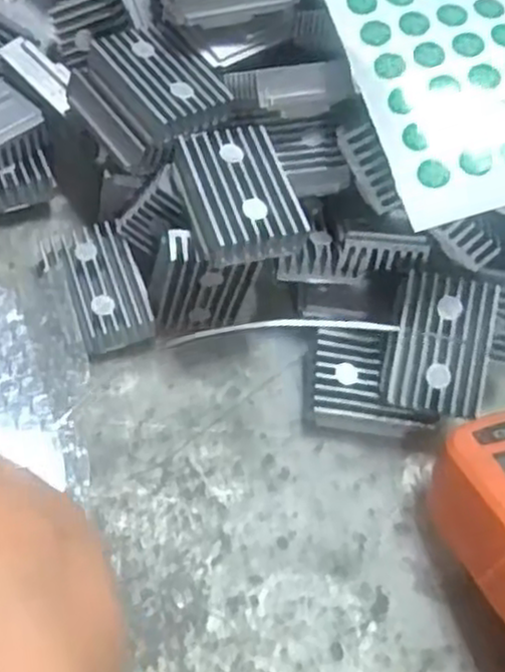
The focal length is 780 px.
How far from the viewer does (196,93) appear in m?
0.259

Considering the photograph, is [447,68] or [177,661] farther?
[447,68]

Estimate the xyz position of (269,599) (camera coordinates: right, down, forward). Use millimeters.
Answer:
(5, 80, 239)

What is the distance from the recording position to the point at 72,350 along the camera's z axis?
248 millimetres

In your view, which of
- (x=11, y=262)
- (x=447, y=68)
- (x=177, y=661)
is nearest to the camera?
(x=177, y=661)

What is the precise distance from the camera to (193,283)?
0.253 m

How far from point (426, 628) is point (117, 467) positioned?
10.8 centimetres

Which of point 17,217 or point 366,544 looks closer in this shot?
point 366,544

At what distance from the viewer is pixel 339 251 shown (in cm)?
26.9

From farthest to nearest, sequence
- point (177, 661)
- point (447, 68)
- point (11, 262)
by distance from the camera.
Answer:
point (11, 262) → point (447, 68) → point (177, 661)

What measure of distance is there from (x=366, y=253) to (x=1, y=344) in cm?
12.6

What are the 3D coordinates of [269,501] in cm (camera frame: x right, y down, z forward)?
(0.5, 5.4, 25.5)

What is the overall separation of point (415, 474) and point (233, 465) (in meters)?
0.065

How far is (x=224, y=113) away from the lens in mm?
261

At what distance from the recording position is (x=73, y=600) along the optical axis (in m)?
0.130

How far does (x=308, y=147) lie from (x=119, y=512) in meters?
0.137

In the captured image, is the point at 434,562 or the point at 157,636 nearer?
the point at 157,636

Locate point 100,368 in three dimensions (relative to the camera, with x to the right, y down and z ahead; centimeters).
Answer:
(-5.2, 1.1, 26.5)

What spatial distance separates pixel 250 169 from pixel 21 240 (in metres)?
0.095

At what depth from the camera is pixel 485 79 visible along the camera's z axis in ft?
0.805

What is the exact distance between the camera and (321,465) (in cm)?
26.6

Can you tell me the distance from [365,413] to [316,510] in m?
0.037

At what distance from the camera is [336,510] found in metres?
0.258
